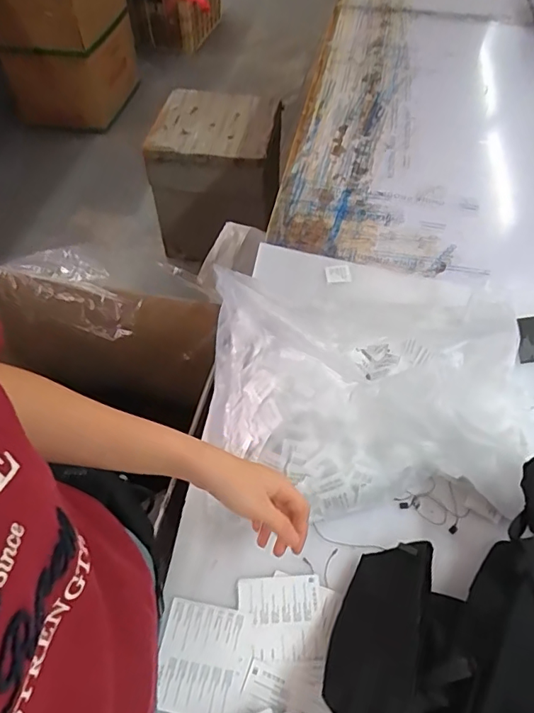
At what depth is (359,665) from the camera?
1.494ft

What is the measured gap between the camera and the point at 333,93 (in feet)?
4.292

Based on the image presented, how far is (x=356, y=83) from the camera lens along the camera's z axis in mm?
1251

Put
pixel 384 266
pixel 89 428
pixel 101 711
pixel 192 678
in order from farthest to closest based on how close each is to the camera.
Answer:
pixel 384 266 > pixel 192 678 > pixel 89 428 > pixel 101 711

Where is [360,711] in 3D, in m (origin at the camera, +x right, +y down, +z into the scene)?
(0.080, 0.304, 0.425)

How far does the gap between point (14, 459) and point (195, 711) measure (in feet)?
1.248

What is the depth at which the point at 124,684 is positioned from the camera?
1.074 feet

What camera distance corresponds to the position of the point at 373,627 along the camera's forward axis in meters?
0.479

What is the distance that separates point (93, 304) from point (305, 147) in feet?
1.861

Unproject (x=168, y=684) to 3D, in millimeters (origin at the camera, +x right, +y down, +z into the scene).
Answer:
(-97, 323, 490)

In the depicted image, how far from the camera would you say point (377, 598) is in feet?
1.639

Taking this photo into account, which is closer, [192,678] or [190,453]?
[190,453]

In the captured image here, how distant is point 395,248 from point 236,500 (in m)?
0.609

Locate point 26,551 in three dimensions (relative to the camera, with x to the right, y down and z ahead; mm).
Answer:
(-111, 90, 229)

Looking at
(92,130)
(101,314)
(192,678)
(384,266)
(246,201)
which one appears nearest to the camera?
(192,678)

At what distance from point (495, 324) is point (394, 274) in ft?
0.741

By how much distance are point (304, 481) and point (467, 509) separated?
0.692 feet

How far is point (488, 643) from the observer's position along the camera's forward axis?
432 millimetres

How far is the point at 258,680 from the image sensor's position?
19.51 inches

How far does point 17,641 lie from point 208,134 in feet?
5.517

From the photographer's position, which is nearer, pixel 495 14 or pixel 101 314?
pixel 101 314

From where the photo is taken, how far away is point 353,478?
569 millimetres
